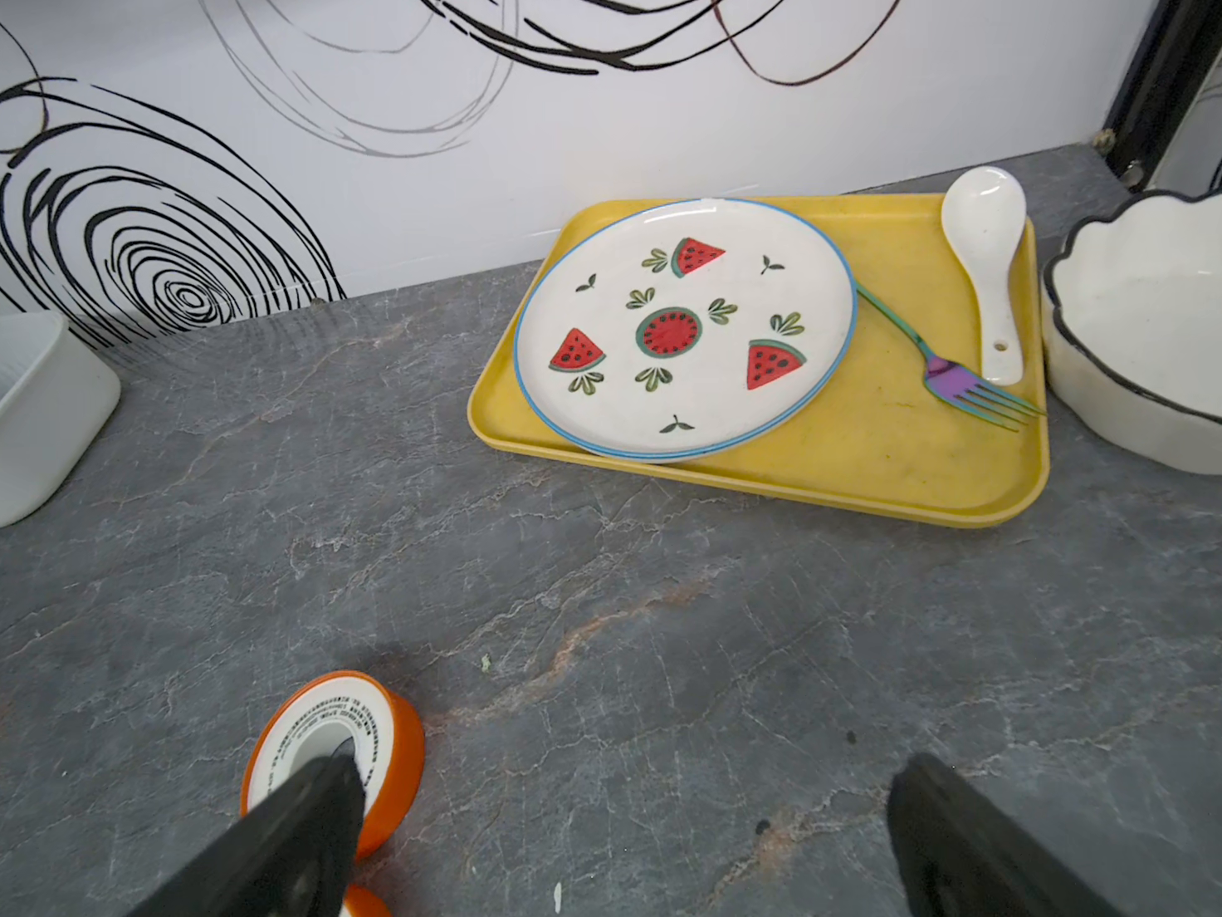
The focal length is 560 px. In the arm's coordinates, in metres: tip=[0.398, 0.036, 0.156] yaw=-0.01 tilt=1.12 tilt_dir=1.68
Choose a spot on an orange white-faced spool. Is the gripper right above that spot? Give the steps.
Orange white-faced spool: pixel (344, 713)
Going straight down, the gripper lands at: (721, 856)
Error right in the picture ≈ -0.160 m
Error up in the picture ≈ 0.049 m
Picture right, in the arm's axes = (cos(yaw), sin(yaw)) = (cos(-0.01), sin(-0.01)) = (1.000, -0.010)
Picture up, in the arm's axes = (-sin(yaw), cos(yaw)) = (0.010, 1.000)
Move = error right · picture right + error up · picture up = -0.160 · (1.000, -0.010) + 0.049 · (0.010, 1.000) = (-0.160, 0.051) m
New position = tip + move = (0.398, 0.036) + (-0.160, 0.051) = (0.238, 0.087) m
Distance to move = √((-0.160)² + 0.051²) = 0.168 m
Lined up (within 0.02 m)? 0.168 ≥ 0.02, so no
